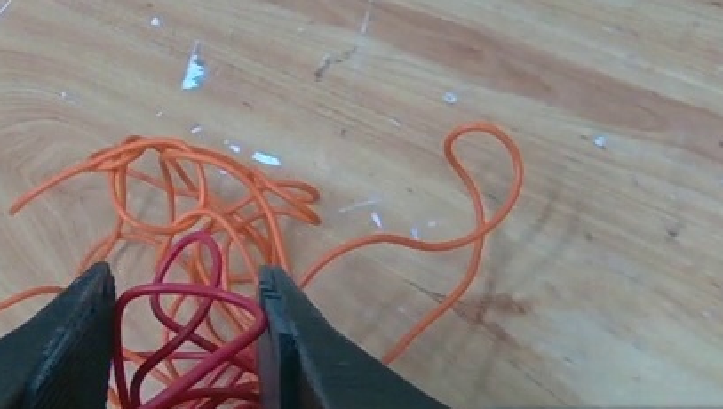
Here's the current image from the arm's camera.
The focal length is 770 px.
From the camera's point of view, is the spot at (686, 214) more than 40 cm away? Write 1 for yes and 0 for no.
0
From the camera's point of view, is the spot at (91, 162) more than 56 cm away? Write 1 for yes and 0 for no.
0
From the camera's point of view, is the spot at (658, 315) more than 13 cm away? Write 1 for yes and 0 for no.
1
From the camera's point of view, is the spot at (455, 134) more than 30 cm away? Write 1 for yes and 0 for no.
0
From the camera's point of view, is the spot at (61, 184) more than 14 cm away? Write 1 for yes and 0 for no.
1
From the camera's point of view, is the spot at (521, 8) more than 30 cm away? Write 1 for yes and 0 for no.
0
